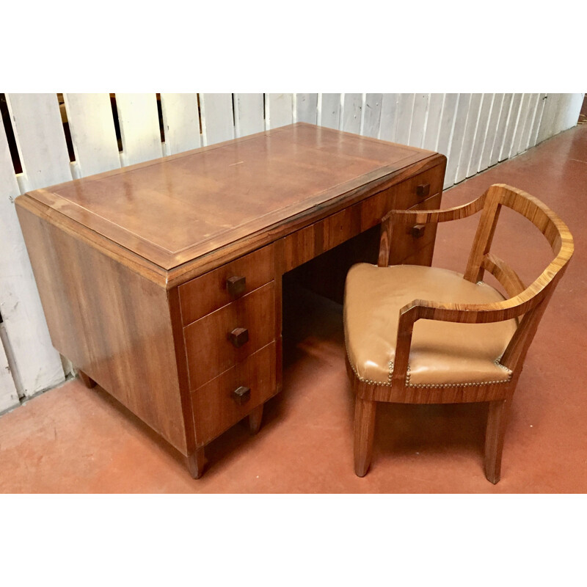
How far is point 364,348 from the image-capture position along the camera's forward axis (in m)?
1.39

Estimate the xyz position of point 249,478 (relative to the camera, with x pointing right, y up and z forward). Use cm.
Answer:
(-12, -51, 151)

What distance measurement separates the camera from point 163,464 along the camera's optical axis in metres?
1.55

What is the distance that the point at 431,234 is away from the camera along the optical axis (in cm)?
197

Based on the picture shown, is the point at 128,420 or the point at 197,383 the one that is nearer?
the point at 197,383

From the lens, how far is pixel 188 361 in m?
1.25

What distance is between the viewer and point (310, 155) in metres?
1.78

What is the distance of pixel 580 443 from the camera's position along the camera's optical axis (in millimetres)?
1639

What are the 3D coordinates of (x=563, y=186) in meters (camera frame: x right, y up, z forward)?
(1.70, 0.68, 3.48)

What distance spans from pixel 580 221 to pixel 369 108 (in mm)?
1360

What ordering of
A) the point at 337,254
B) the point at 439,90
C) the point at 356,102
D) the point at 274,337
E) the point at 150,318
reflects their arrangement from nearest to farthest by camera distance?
the point at 150,318 < the point at 274,337 < the point at 337,254 < the point at 356,102 < the point at 439,90

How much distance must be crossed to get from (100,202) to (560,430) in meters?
1.49

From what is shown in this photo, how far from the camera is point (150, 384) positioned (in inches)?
53.4

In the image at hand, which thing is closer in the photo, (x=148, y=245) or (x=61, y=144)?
(x=148, y=245)

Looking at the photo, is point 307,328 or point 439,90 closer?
point 307,328

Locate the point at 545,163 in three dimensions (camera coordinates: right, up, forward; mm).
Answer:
(1784, 922, 3912)

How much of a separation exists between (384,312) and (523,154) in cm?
323

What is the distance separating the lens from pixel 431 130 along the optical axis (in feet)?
10.2

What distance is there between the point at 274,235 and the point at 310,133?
844mm

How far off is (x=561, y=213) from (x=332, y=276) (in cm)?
170

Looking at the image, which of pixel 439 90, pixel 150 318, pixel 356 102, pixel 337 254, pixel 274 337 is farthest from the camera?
pixel 439 90

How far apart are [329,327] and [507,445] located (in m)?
0.79

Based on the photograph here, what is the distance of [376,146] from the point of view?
1.89 metres
